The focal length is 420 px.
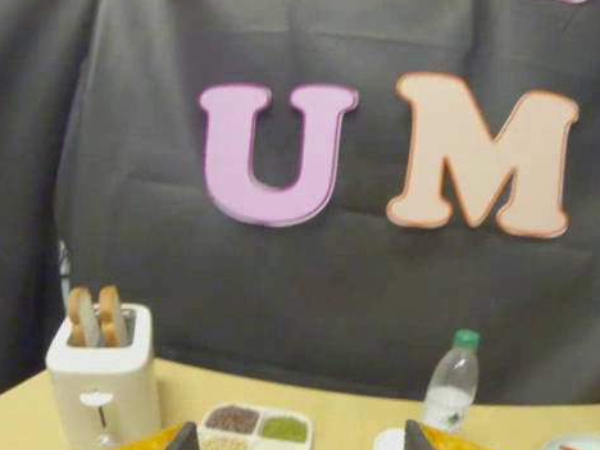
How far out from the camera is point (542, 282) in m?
0.65

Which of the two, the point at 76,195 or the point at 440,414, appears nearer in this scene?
the point at 440,414

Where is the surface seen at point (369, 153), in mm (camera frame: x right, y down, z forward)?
(121, -146, 720)

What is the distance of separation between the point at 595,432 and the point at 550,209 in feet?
1.45

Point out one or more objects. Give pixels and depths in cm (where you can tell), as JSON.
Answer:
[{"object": "water bottle", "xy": [450, 385]}, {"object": "white toaster", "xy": [104, 385], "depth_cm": 40.0}]

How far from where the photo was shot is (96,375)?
0.40 m

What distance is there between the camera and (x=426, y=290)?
0.70 meters

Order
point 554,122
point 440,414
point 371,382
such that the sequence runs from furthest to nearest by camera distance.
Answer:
point 371,382 → point 554,122 → point 440,414

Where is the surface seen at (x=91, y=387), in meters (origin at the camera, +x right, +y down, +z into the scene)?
(-0.237, 0.203, 0.397)

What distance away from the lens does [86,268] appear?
0.88 metres

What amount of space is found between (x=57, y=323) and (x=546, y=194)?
1.14 meters

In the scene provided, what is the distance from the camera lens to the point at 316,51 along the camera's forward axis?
73.9 cm

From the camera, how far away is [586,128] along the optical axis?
62.3 cm

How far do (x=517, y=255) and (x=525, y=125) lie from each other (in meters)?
0.27

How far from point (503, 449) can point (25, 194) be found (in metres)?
1.09

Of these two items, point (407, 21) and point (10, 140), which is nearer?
point (407, 21)

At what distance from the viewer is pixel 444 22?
67.8 cm

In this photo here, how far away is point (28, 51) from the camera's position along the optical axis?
0.77m
